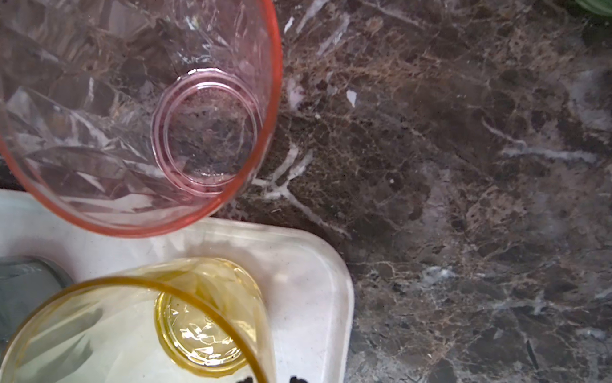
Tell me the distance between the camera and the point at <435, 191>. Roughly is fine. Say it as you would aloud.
eighteen centimetres
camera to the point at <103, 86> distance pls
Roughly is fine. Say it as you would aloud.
sixteen centimetres
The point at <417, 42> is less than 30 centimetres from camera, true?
yep
